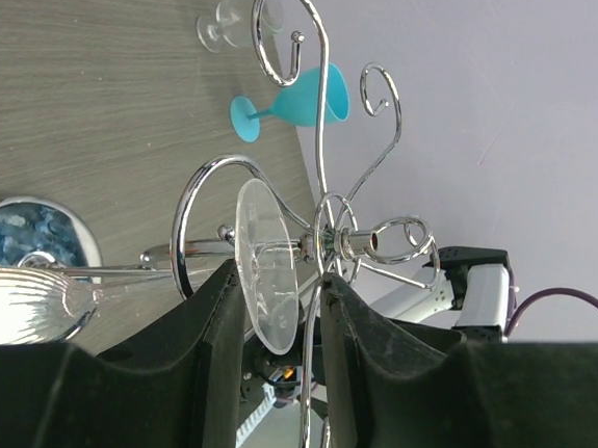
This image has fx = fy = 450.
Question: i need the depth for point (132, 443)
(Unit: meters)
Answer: 0.048 meters

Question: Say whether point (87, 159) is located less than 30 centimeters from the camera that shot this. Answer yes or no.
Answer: no

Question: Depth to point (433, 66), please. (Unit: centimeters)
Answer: 76.1 centimeters

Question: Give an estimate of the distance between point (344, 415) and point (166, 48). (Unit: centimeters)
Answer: 61.8 centimeters

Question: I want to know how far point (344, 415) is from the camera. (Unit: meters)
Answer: 0.076 meters

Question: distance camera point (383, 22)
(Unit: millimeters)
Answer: 775 millimeters

